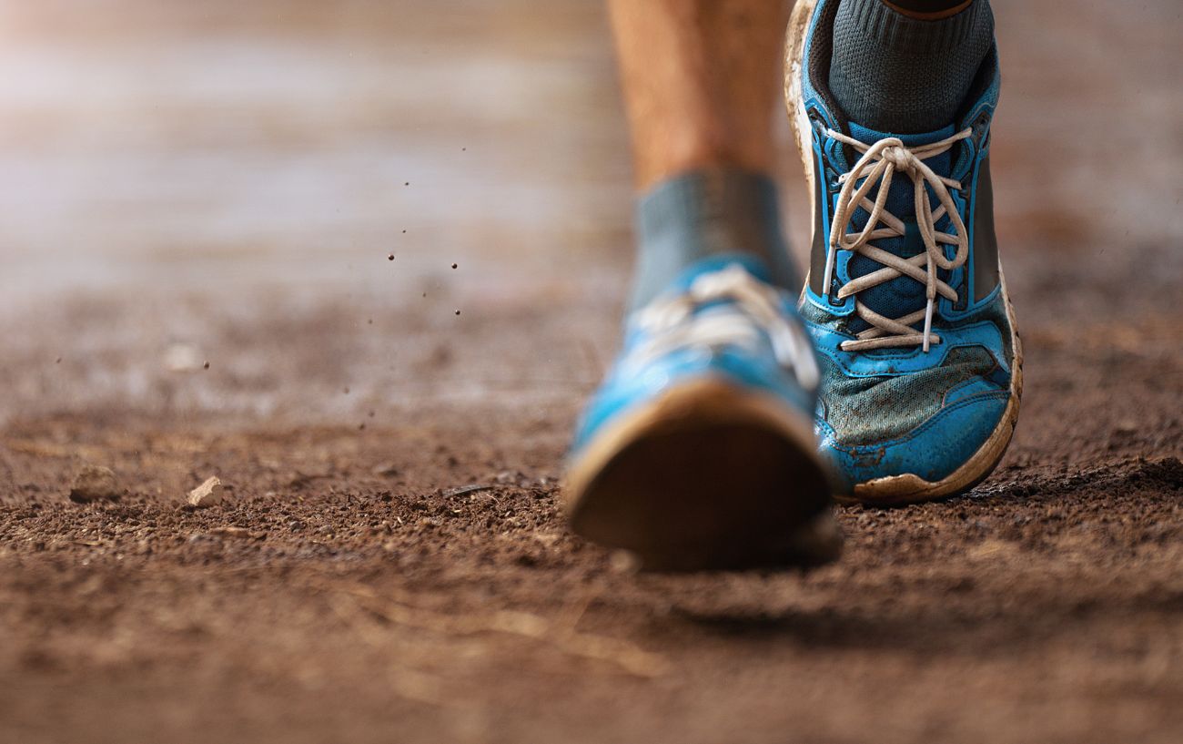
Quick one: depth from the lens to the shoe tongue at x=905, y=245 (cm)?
100.7 centimetres

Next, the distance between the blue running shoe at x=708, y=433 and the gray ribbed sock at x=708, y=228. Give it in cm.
12.8 centimetres

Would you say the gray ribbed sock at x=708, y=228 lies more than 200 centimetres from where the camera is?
No

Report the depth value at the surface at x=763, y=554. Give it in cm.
79.4 centimetres

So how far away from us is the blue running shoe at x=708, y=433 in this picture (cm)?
75.4 centimetres

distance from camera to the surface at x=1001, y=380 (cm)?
101.3 centimetres

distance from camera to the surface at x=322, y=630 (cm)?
79.5 centimetres

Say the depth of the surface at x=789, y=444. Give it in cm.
75.5 centimetres

